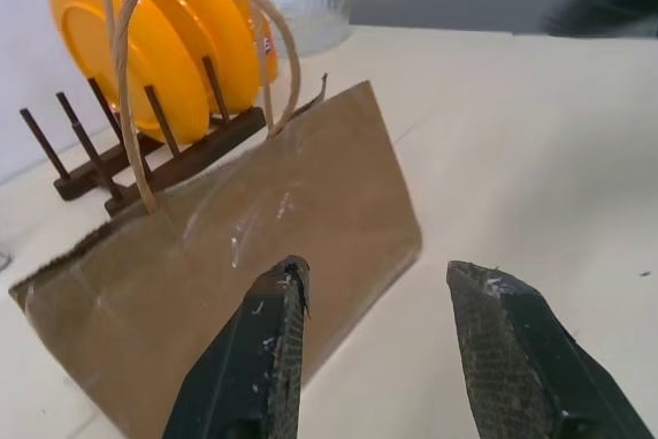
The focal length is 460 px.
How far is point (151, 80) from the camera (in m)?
0.41
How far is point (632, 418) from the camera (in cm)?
6.0
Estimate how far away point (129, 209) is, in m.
0.19
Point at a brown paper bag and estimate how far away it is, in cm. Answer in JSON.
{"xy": [128, 308], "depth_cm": 18.4}
